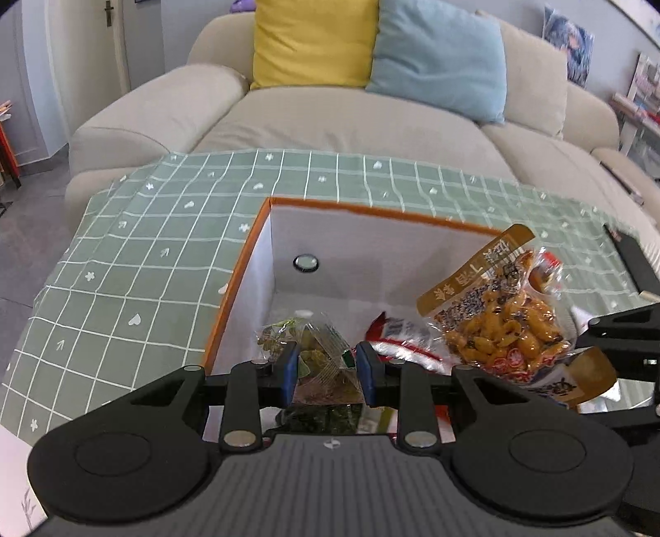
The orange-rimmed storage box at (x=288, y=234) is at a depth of 25.5 cm.
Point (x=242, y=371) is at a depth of 9.3 cm.
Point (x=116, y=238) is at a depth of 34.6 cm.
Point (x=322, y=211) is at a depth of 23.5 cm.
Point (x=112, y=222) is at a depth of 36.8 cm.
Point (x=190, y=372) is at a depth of 8.8 cm.
